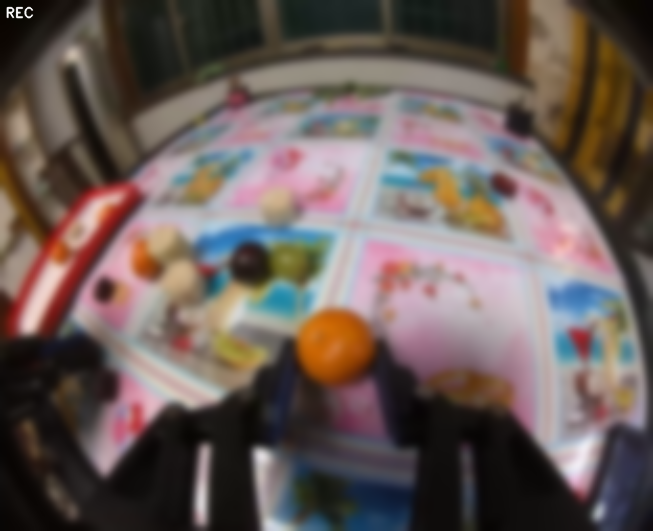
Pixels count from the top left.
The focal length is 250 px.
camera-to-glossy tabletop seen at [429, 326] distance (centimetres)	14
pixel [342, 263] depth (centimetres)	17
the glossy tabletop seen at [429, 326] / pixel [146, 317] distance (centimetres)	20
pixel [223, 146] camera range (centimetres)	33
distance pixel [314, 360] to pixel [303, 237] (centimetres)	11
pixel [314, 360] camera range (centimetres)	10
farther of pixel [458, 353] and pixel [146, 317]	pixel [146, 317]
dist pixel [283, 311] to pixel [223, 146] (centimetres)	33
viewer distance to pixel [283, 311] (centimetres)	15
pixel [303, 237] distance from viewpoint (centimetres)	19
